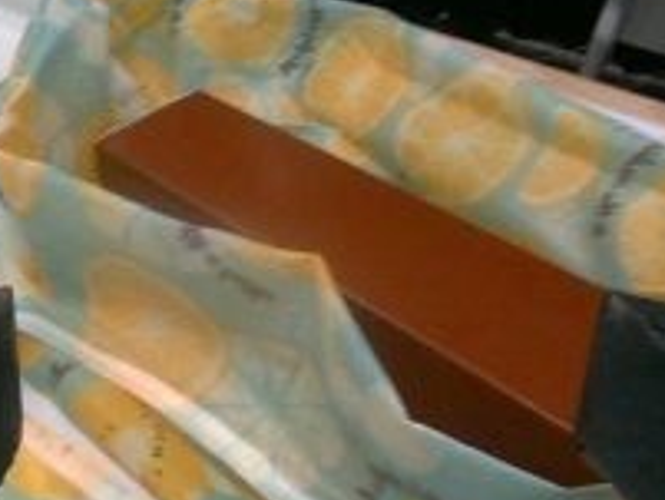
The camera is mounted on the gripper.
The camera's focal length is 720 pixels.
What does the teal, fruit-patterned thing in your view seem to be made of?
It seems to be made of thin fabric.

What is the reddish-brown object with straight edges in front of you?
It looks like a long rectangular box or block.

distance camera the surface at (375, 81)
283 mm

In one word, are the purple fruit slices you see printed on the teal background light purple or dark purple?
Yellow

